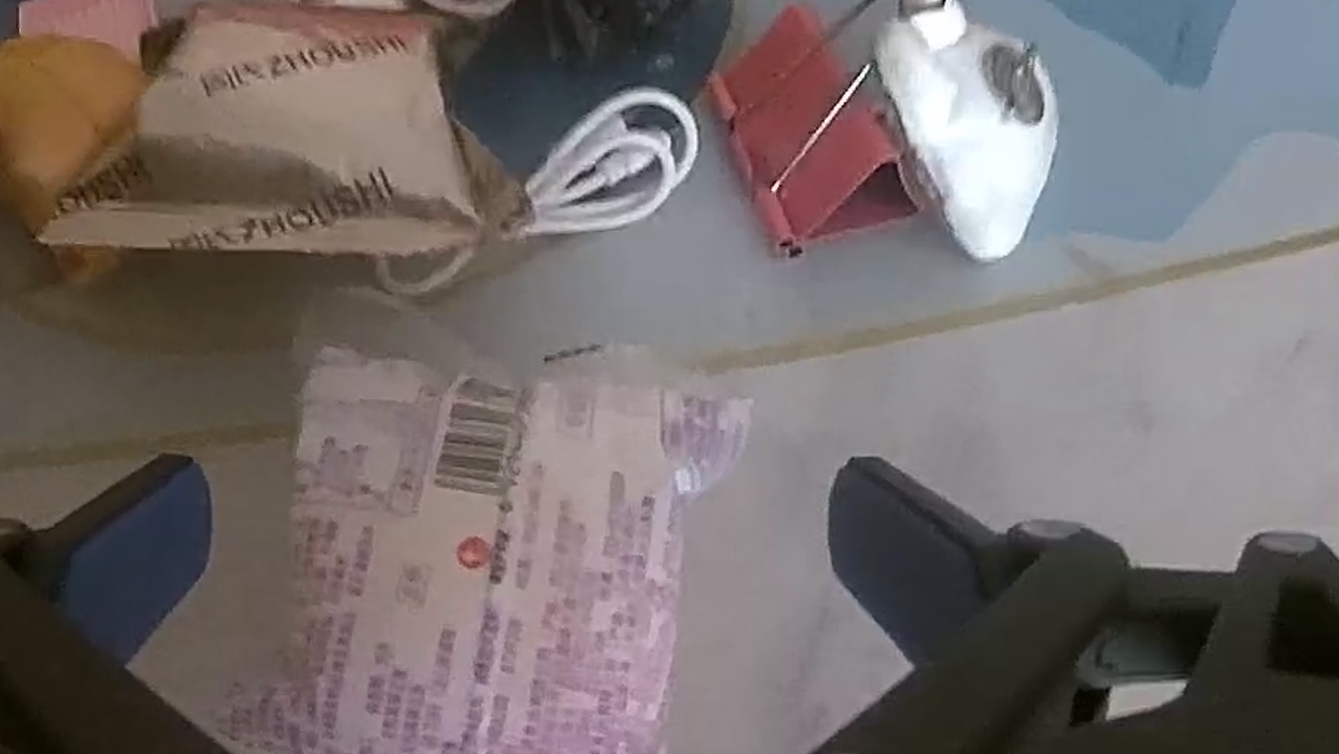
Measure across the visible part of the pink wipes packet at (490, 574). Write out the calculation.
Actual size ≈ 5.8 cm
Opposite edges: (292, 532), (677, 614)
Size in the image = √((677 - 292)² + (614 - 532)²) = 394 px
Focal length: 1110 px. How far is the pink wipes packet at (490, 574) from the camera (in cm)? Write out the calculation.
Distance = focal length · actual size / size in the image = 1110 · 5.8 / 394 = 16.3 cm
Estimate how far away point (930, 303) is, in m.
0.218
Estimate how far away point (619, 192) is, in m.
0.242
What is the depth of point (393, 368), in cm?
17.7
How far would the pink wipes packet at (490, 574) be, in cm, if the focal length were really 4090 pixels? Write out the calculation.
Distance = focal length · actual size / size in the image = 4090 · 5.8 / 394 = 60.2 cm
